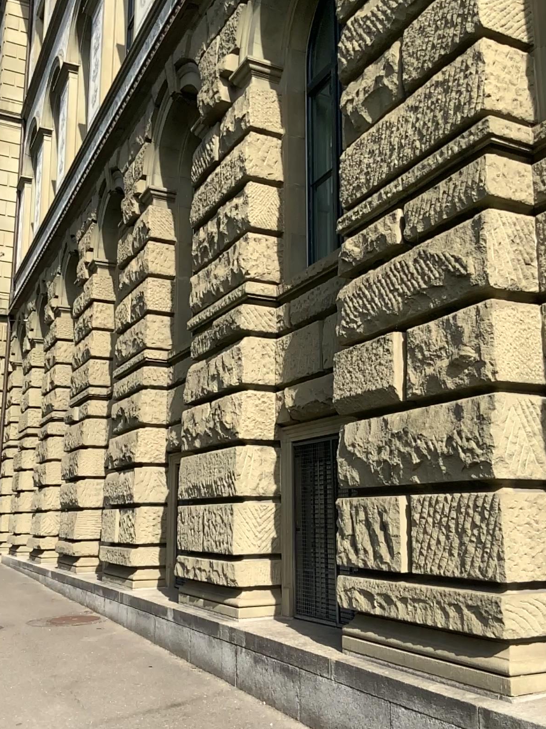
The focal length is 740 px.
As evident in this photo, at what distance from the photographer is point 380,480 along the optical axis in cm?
457

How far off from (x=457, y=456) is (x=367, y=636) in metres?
1.41

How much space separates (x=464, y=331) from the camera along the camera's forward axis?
13.4ft

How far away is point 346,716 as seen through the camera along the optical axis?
173 inches

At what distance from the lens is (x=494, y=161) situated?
418cm

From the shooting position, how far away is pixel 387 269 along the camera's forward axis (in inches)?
187

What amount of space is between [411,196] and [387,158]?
420 mm

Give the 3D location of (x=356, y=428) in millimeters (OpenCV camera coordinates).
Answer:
(552, 424, 4848)

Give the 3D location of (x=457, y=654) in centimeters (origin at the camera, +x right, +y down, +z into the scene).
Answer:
(97, 153, 385)

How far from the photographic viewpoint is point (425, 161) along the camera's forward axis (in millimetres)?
4591

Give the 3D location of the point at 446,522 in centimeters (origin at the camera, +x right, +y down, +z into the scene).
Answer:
(96, 87, 404)

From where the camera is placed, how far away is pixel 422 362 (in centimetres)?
435

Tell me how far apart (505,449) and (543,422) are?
349 mm

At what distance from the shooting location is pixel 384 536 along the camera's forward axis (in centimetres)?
453

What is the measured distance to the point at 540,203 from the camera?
3979 mm

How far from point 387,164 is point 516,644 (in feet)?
9.95
